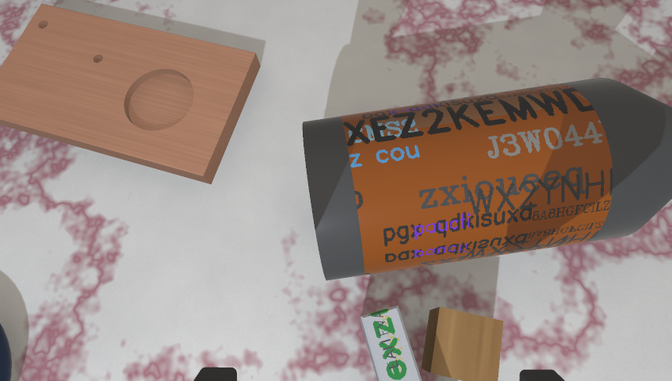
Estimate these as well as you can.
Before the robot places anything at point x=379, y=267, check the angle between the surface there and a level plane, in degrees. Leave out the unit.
79
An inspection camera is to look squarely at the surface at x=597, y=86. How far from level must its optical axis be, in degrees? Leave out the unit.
52
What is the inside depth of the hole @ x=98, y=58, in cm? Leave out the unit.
0.3
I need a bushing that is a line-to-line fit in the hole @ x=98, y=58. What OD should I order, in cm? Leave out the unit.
0.5
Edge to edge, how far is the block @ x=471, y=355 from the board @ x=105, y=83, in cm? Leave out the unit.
12.1
